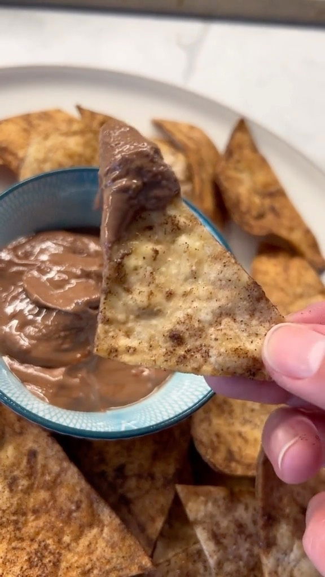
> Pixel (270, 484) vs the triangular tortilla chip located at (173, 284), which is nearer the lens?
The triangular tortilla chip located at (173, 284)
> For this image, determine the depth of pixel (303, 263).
About 13.1in
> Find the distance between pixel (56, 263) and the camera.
About 11.7in
